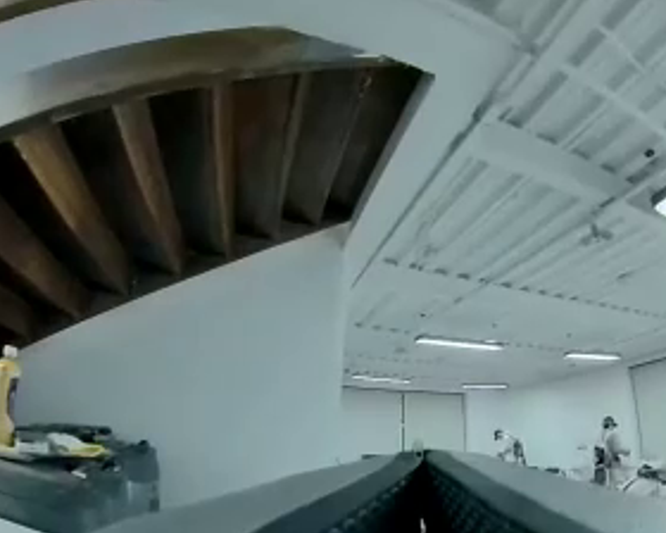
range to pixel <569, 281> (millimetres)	2891
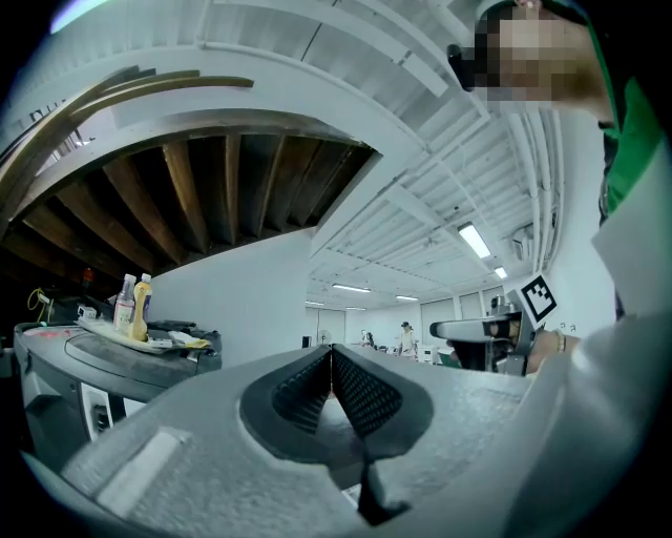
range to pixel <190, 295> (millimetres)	1173
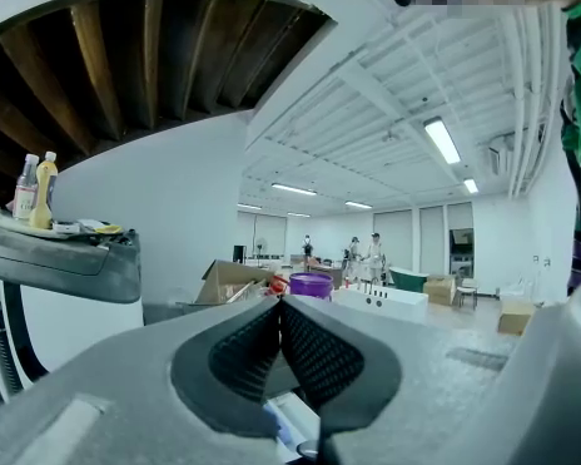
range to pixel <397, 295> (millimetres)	3125
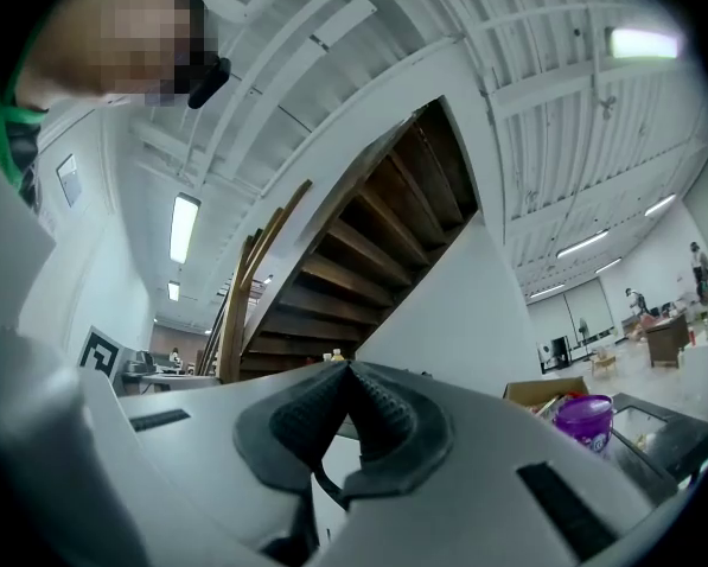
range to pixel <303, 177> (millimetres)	1084
